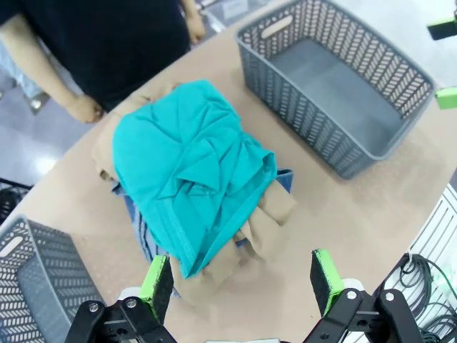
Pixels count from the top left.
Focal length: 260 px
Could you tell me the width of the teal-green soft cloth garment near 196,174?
19.1 cm

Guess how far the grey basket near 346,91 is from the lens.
46.2 cm

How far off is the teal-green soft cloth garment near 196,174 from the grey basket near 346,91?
36.0 cm

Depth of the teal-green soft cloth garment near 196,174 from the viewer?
29.2 cm

